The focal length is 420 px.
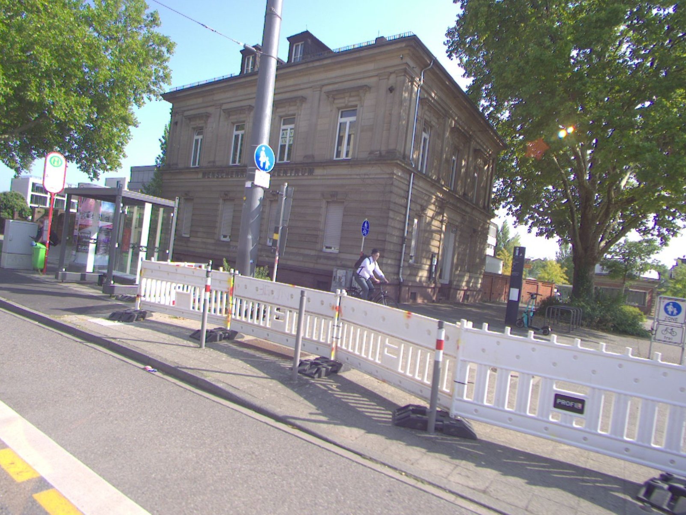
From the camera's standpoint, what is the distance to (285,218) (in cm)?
961

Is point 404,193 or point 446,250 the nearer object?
point 404,193

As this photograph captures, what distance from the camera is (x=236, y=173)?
21656 mm

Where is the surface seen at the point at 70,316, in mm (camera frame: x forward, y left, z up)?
(7632, 4969, -1038)

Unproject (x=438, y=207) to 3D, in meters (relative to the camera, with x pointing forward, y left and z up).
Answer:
(20.24, -4.53, 2.29)

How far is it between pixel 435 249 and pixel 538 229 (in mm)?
16110

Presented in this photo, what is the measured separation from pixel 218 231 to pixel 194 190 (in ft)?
10.3

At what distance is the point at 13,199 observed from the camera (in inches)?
1642

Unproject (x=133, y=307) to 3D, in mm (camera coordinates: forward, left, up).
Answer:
(9202, 4594, -1063)

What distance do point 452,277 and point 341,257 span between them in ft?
25.0

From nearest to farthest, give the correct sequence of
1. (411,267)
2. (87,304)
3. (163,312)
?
(163,312)
(87,304)
(411,267)

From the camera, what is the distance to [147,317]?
801 centimetres

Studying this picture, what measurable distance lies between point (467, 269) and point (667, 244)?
13.6 metres

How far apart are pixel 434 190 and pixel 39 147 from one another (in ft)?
83.3

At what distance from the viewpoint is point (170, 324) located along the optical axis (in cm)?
790

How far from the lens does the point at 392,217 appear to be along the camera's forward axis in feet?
54.9

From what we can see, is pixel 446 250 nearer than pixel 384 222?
No

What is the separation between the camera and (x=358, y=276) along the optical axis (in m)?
11.4

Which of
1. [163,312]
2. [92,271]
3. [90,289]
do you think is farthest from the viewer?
[92,271]

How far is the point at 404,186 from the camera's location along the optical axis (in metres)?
17.4

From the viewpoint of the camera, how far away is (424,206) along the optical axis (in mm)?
18838

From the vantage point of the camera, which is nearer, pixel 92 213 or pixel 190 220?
pixel 92 213

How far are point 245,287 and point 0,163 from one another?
3968 cm
